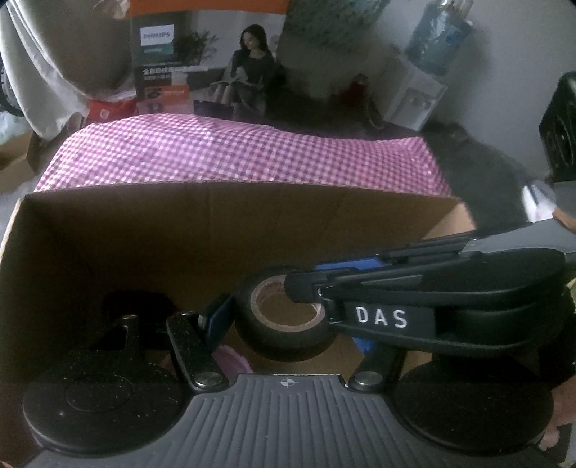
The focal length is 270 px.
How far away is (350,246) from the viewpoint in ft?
0.683

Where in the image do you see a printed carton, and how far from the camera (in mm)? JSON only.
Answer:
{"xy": [202, 61], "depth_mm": 619}

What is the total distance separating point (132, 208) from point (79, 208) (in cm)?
3.5

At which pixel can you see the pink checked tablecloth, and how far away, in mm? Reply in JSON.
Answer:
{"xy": [234, 155], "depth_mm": 283}

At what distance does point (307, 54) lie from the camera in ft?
3.742

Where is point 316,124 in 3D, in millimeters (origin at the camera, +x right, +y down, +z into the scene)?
(124, -506, 1130)

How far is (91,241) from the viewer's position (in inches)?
5.70

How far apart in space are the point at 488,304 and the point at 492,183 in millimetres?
1858

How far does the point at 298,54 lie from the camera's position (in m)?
1.139

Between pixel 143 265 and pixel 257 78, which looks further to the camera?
pixel 257 78

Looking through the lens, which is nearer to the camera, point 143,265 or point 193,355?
point 193,355

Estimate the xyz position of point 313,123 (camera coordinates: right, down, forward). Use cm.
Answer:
(10.9, -50.5, 112.5)

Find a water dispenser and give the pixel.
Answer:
(417,94)

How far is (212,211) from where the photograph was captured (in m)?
0.149

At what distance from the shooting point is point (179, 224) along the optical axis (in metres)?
0.153

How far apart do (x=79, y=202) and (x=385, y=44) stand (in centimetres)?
149.9

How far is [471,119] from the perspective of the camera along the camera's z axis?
1.406 meters

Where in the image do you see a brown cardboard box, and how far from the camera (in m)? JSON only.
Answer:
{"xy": [202, 230], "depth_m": 0.162}

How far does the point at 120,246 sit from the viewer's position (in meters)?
0.157

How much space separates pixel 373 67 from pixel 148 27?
1146mm

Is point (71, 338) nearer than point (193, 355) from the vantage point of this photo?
No
